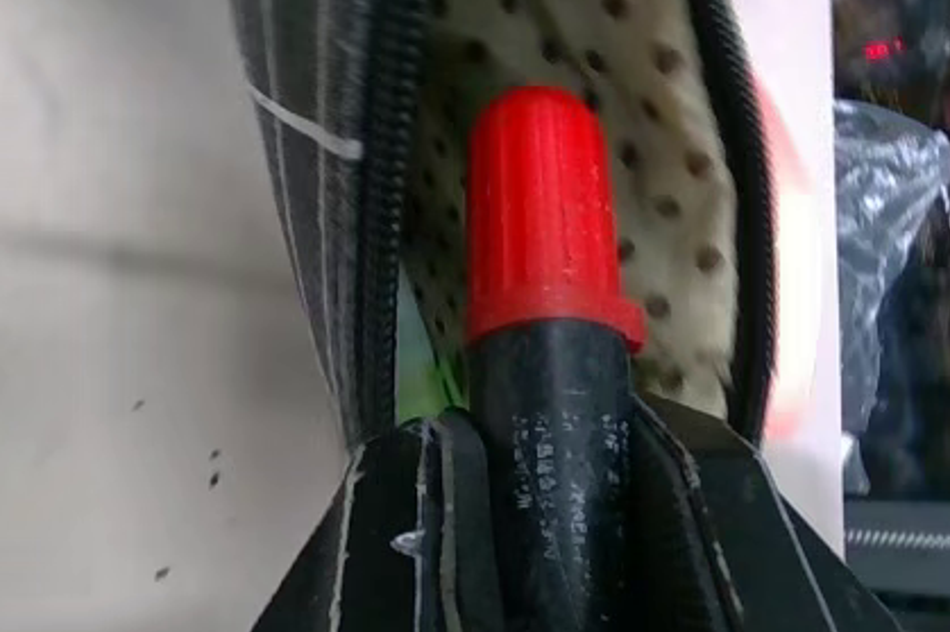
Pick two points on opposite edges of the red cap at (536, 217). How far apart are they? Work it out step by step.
True size ≈ 1.6 cm
Edge pixels: (470, 217), (613, 217)
Size in the image = 613 − 470 = 143 px
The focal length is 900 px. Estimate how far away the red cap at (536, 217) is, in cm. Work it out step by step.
Distance from the camera = focal length × true size / size in the image = 900 × 1.6 / 143 = 10.1 cm
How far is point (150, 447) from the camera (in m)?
0.180
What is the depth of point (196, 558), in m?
0.185
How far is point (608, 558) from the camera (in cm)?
7.7
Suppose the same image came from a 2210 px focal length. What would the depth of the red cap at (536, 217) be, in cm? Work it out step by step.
Distance from the camera = focal length × true size / size in the image = 2210 × 1.6 / 143 = 24.7 cm
